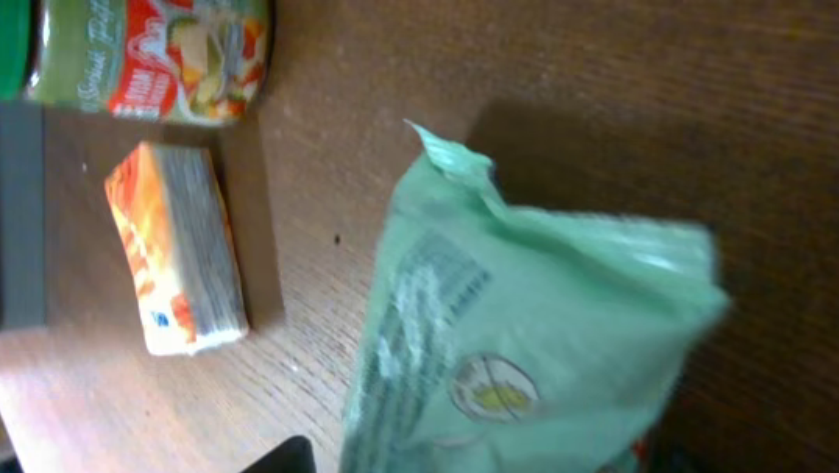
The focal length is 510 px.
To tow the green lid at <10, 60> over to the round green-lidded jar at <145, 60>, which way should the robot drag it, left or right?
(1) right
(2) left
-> 1
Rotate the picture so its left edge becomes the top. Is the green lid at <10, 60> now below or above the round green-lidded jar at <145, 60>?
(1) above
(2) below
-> 1
